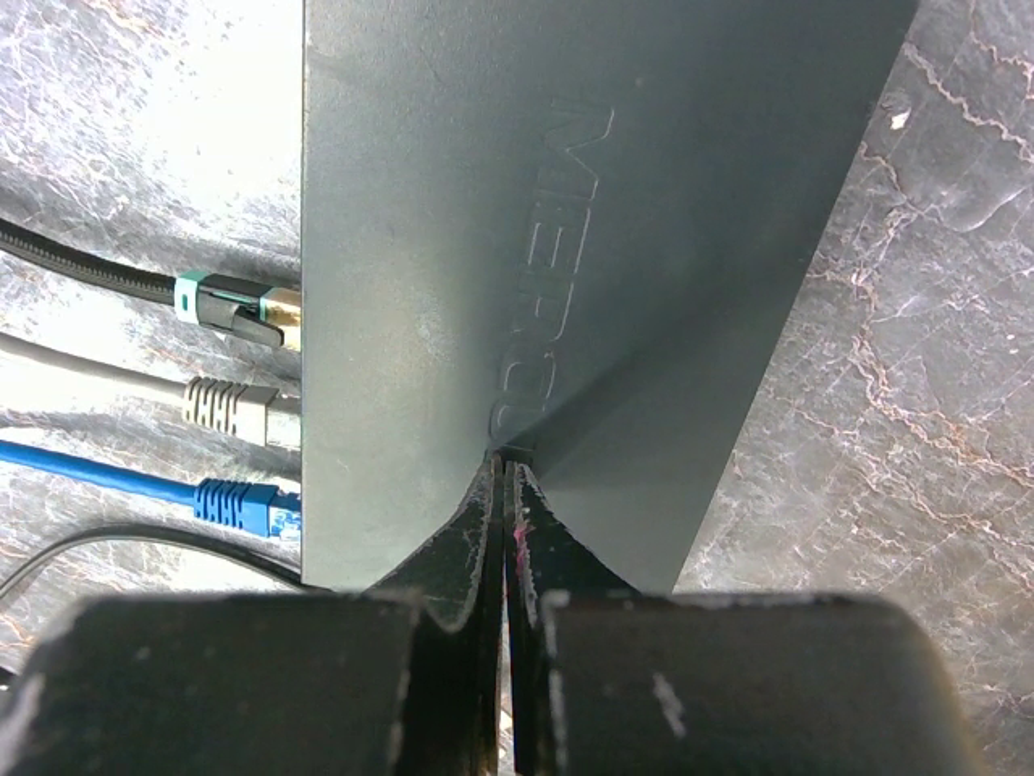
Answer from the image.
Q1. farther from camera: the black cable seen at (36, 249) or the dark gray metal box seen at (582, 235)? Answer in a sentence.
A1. Of the black cable seen at (36, 249) and the dark gray metal box seen at (582, 235), the one with the larger depth is the black cable.

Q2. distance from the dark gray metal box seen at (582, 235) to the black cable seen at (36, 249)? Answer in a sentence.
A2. As the crow flies, the dark gray metal box seen at (582, 235) to the black cable seen at (36, 249) is 0.136 m.

